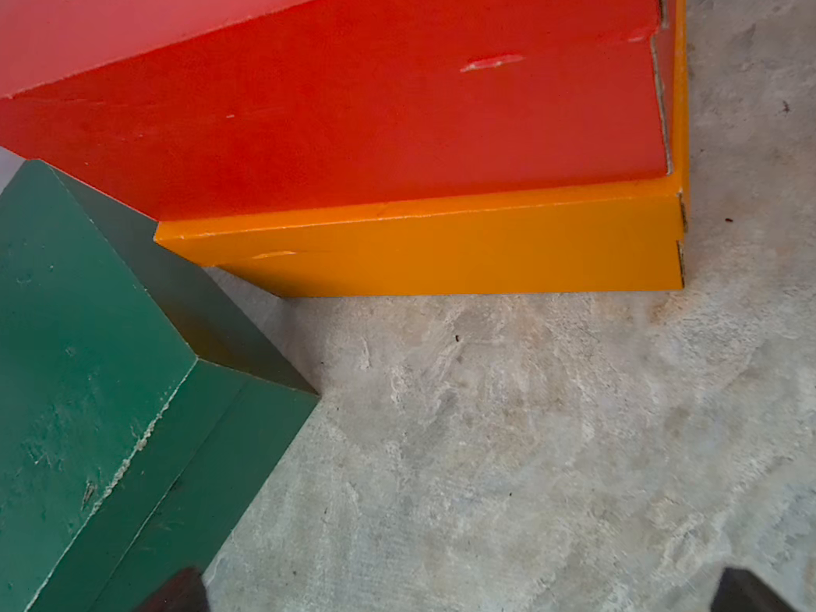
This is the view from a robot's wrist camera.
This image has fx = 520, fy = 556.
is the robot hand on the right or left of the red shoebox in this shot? right
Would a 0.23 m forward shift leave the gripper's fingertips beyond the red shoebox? yep
